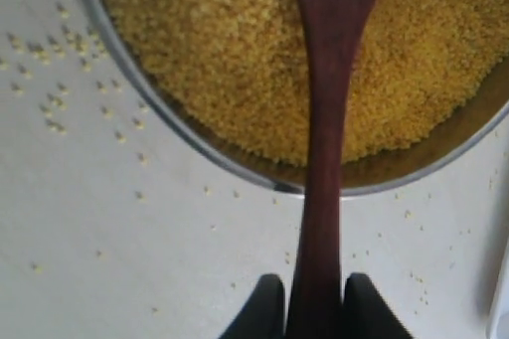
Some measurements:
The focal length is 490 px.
Test item: indicate whether the metal bowl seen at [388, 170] is located left or right of the gripper.
Hmm, right.

The metal bowl — how far ahead of the fingertips along the approach axis?
About 3.0 centimetres, forward only.

on the wrist cam picture how far up or down is the metal bowl from where the fingers aim
Offset is 2.6 centimetres up.

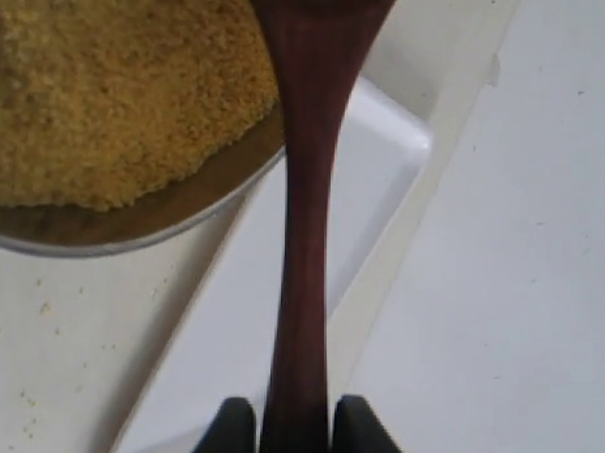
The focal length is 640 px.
Test item: indicate whether the metal bowl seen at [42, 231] is located left or right of the gripper.
Hmm, left.

The wooden spoon — how far ahead of the fingertips along the approach axis?
About 1.1 centimetres, forward only.

on the wrist cam picture how far up or down is the metal bowl from where the fingers aim
Offset is 3.5 centimetres up.

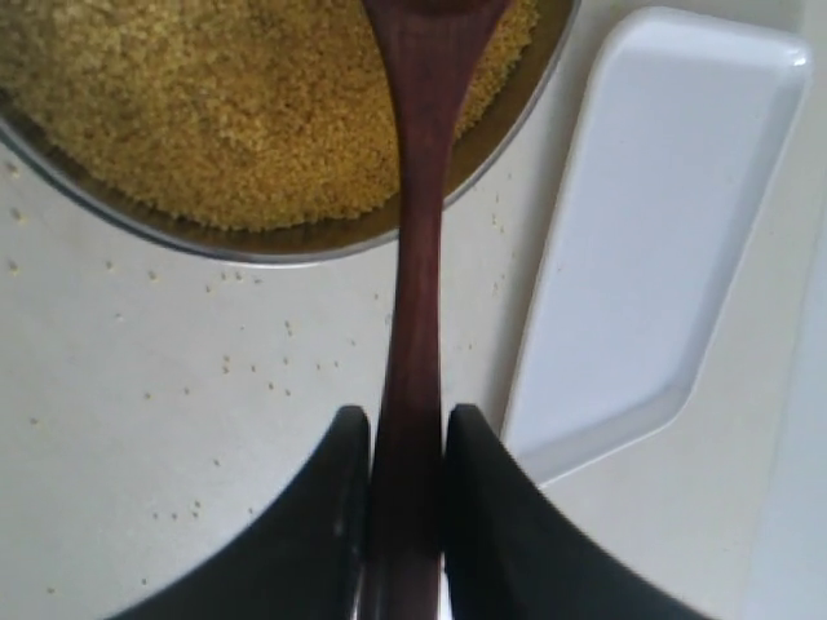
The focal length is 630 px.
Test item: indicate whether the metal bowl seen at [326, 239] is located left or right of the gripper.
Hmm, left.

The wooden spoon — how far ahead of the fingertips along the approach axis?
About 1.1 centimetres, forward only.

on the wrist cam picture how far up or down is the metal bowl from where the fingers aim
Offset is 2.9 centimetres up.

